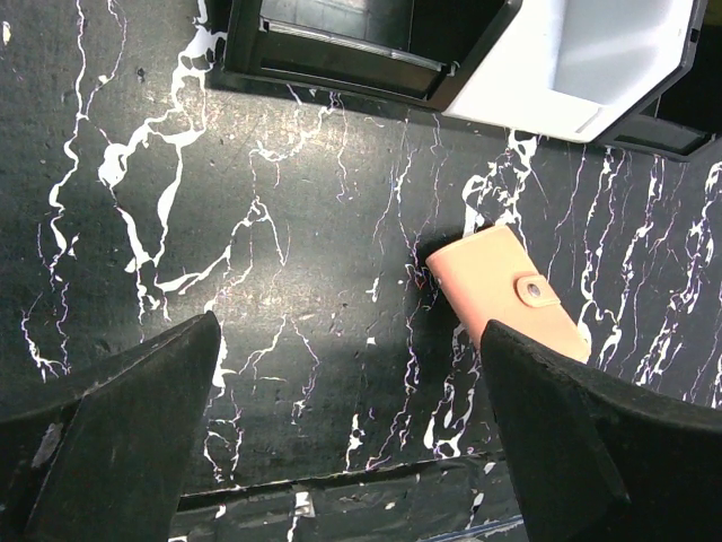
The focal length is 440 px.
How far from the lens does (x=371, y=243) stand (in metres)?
0.276

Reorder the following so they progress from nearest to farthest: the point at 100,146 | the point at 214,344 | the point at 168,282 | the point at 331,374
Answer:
the point at 214,344, the point at 100,146, the point at 168,282, the point at 331,374

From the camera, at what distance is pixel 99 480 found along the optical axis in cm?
8.4

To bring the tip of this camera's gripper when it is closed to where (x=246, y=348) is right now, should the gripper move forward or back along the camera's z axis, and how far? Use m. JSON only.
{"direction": "forward", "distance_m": 0.106}

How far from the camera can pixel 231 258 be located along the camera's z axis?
241 millimetres

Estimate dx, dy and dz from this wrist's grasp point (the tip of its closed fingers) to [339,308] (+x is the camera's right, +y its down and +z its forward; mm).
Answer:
(-7, 3, 126)

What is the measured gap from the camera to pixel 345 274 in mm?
273

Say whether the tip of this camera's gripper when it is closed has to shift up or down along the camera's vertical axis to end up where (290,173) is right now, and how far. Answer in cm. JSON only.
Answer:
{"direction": "up", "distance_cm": 7.5}

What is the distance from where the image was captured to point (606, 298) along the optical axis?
0.387 m

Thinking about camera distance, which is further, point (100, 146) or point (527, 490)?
point (100, 146)

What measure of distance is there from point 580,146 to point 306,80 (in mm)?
233

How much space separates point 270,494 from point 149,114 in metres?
0.236

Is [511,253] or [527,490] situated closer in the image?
[527,490]

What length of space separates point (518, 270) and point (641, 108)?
124 millimetres

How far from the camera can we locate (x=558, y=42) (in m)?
0.302

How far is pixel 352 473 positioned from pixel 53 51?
11.64 inches

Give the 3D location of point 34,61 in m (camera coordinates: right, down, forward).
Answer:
(-0.137, -0.091, 0.188)

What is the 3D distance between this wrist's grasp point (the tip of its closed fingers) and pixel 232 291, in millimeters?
116

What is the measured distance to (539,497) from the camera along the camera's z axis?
0.104 metres

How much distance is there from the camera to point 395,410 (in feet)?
1.023

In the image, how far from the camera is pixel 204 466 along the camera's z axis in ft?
0.854

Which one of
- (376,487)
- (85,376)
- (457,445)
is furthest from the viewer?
(457,445)

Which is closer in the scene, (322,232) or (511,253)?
(322,232)

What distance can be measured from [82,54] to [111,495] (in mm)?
191

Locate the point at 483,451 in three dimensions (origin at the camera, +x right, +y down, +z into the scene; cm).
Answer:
(10.7, 14.5, 36.1)

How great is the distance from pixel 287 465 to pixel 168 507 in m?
0.180

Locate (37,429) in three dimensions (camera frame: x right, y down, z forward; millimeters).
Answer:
(-48, 24, 67)
